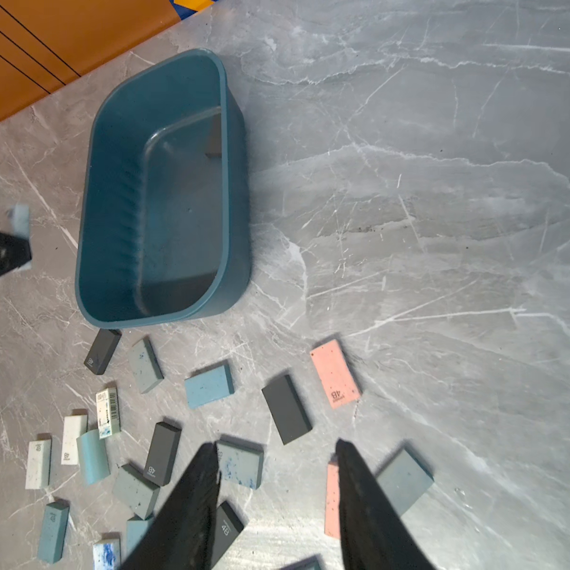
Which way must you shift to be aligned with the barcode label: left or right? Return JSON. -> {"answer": "left"}
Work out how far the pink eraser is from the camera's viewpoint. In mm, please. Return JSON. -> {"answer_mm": 251}
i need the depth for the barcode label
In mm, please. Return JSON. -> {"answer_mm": 322}
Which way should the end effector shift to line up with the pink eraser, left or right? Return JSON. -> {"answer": "right"}
